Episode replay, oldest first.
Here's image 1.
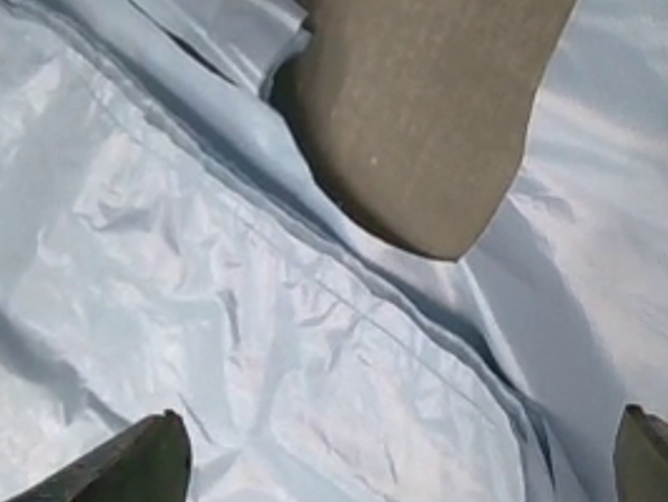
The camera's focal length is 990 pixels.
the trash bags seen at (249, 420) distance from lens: 29.1 centimetres.
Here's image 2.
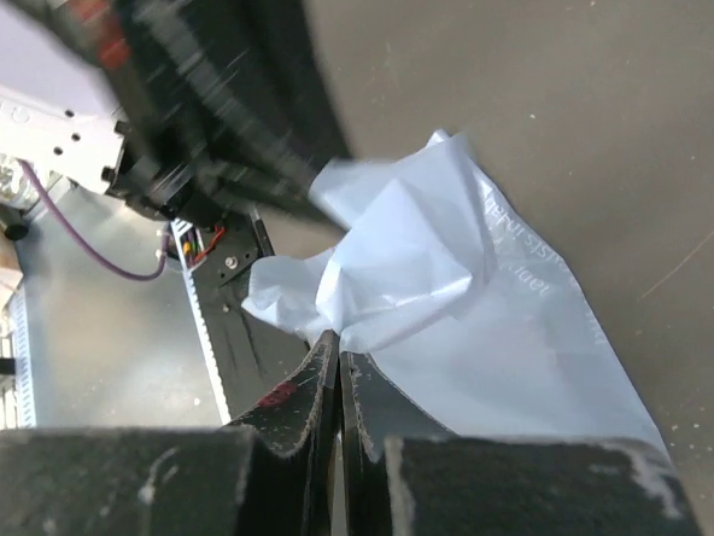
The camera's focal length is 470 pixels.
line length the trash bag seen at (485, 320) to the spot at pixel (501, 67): 23.3 centimetres.
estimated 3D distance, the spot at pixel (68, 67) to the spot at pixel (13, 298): 54.2 centimetres.
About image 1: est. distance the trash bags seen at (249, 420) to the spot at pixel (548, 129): 12.9 centimetres.
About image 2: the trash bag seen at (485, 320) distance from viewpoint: 37.8 centimetres.
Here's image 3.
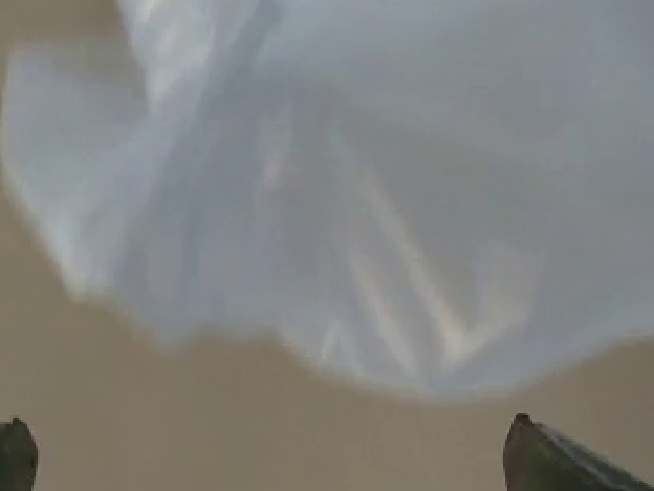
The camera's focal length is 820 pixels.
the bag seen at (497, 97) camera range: 26.5 centimetres.
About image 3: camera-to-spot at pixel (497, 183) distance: 27.2 centimetres.
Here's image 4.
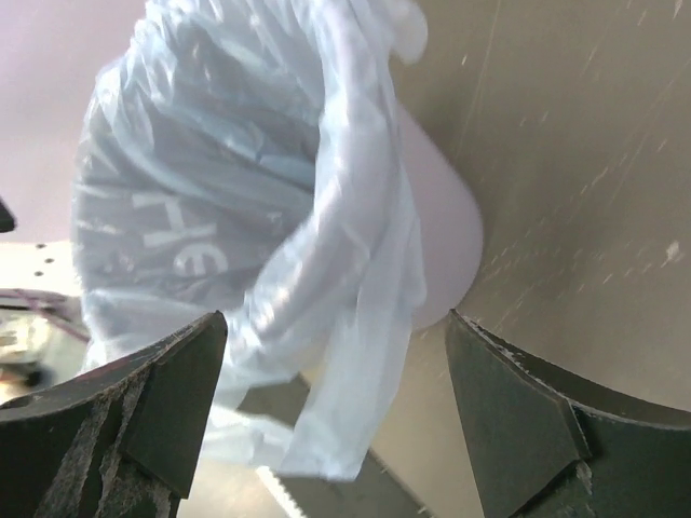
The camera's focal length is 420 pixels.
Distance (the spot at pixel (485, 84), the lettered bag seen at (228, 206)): 28.8 centimetres.
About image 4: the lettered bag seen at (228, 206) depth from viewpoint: 33.9 centimetres.
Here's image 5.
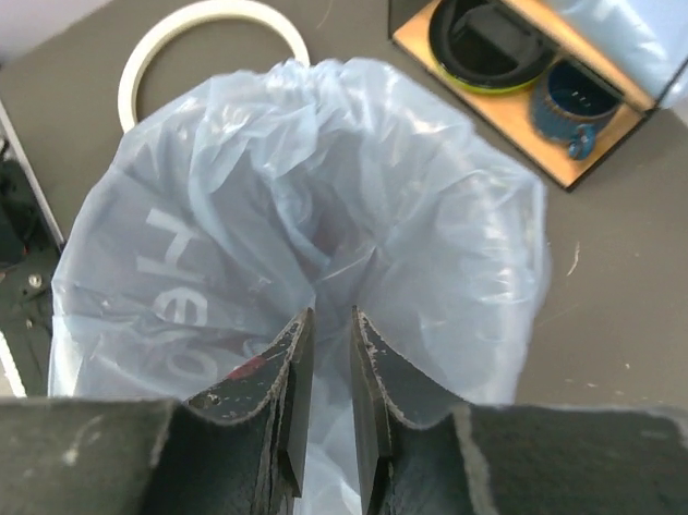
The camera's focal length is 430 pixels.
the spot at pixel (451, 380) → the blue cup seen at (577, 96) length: 36.7 centimetres.
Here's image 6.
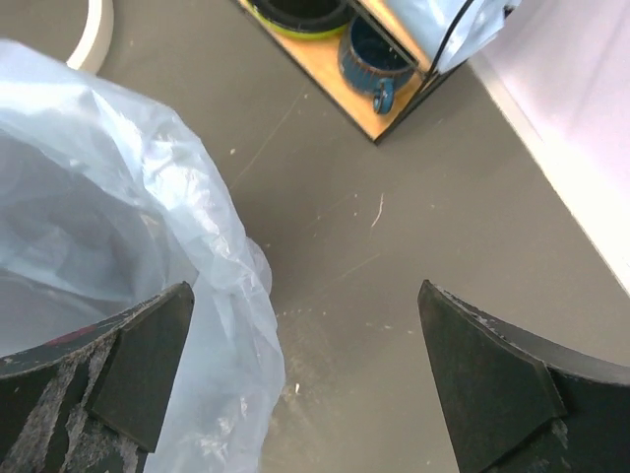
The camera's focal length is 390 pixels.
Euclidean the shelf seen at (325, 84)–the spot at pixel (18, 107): 33.8 centimetres.
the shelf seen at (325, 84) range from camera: 44.0 centimetres.
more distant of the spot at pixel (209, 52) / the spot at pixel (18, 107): The spot at pixel (209, 52).
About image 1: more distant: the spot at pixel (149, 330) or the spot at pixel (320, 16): The spot at pixel (149, 330).
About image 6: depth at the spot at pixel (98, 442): 8.5 centimetres.
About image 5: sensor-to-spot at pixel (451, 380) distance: 22.4 centimetres.
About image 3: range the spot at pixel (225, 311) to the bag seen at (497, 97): 11.9 centimetres.
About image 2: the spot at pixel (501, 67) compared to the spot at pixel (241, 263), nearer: The spot at pixel (501, 67).
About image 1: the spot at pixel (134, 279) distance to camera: 30.5 centimetres.
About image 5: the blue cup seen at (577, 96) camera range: 44.0 centimetres.
